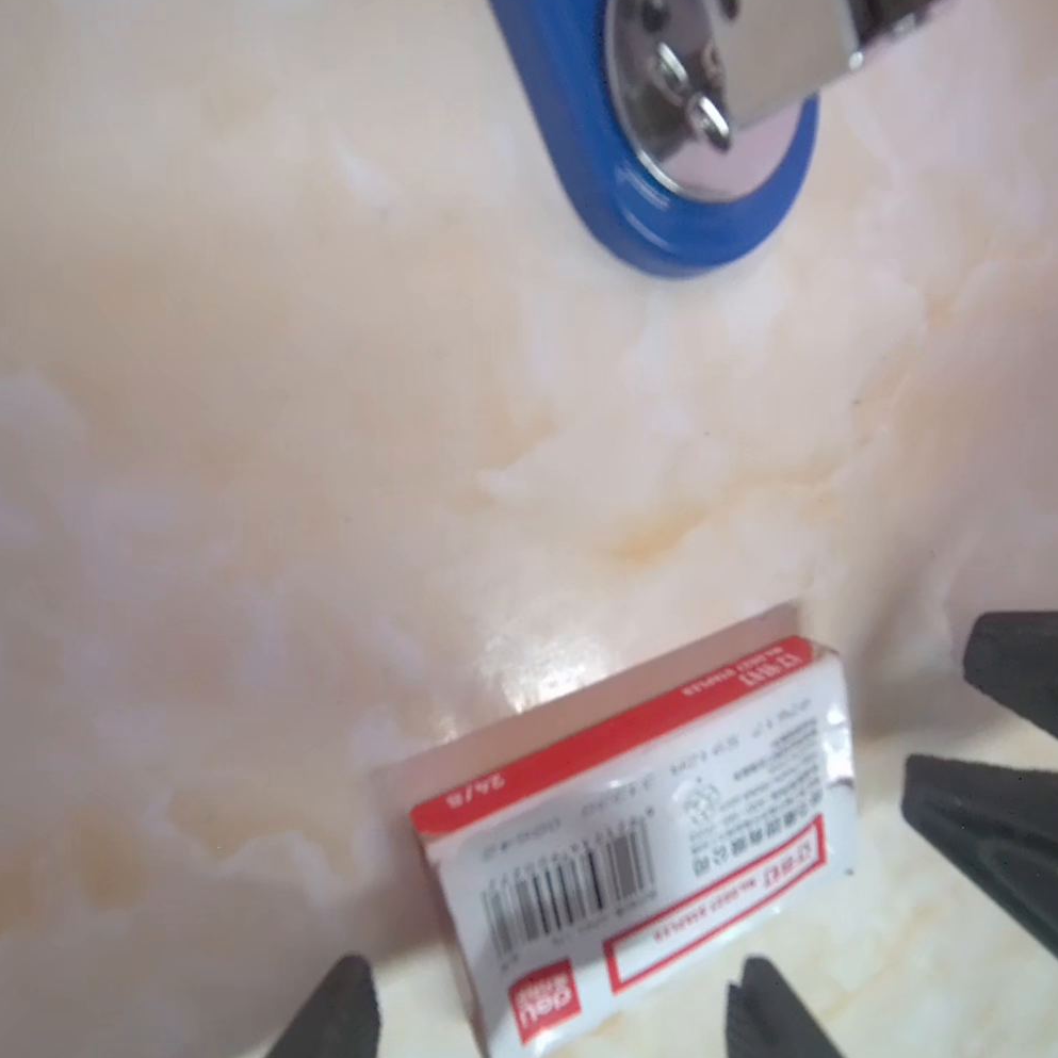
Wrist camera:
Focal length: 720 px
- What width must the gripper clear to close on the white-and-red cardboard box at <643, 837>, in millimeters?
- The white-and-red cardboard box at <643, 837>: about 40 millimeters.
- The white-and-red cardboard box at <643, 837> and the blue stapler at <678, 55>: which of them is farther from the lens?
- Farther: the white-and-red cardboard box
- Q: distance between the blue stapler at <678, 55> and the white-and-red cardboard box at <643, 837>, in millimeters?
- About 93 millimeters, straight-line.
